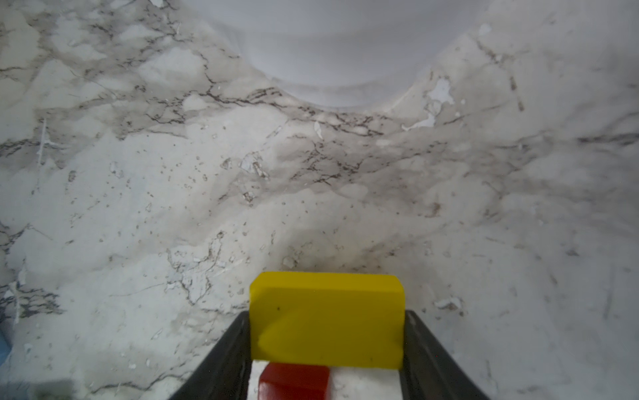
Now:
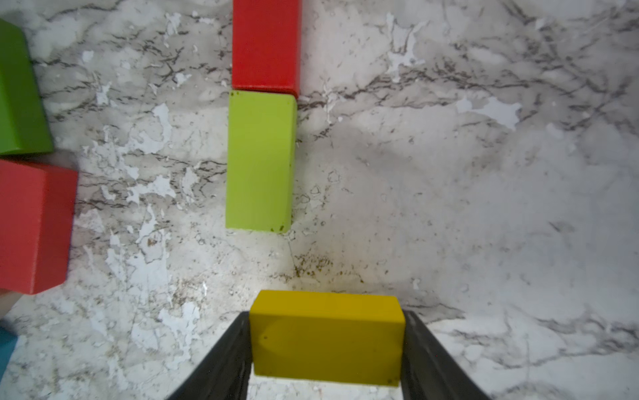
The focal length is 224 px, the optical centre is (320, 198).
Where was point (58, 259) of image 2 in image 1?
out of view
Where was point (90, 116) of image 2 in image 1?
out of view
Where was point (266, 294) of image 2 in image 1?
moved
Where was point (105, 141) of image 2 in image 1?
out of view
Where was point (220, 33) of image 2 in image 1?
out of view
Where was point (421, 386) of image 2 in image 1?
on the gripper
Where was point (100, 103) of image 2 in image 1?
out of view
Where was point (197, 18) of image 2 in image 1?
out of view
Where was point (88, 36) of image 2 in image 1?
out of view
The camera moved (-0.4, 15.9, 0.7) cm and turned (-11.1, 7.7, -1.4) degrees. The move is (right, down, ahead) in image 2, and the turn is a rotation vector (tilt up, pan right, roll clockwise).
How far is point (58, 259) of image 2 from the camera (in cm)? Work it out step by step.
Match in image 1: out of view, so can't triangulate
Depth by eye ~ 12.0 cm
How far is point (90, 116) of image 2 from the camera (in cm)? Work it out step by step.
Match in image 1: out of view, so can't triangulate
Depth by eye ~ 11.9 cm
